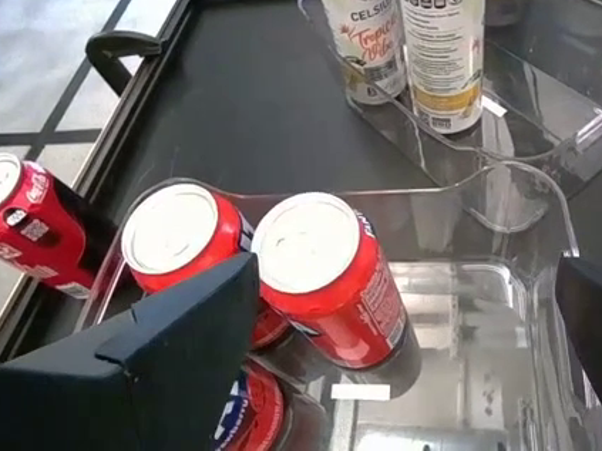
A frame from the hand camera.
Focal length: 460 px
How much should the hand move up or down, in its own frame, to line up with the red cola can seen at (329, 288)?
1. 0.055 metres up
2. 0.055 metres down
2
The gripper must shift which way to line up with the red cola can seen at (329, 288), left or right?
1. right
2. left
2
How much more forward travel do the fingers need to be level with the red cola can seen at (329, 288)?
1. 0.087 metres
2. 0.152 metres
1
